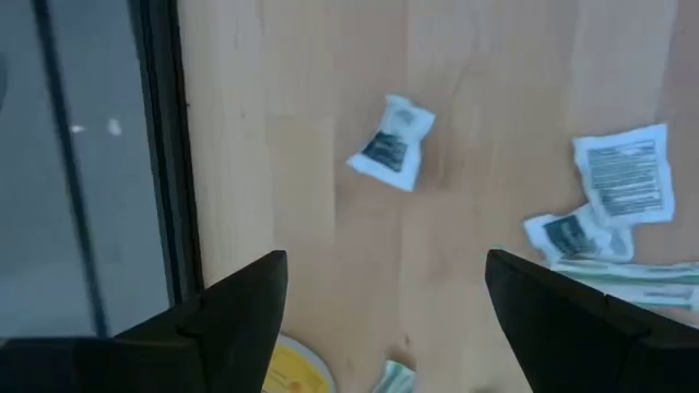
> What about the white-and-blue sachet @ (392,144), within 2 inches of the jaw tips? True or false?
False
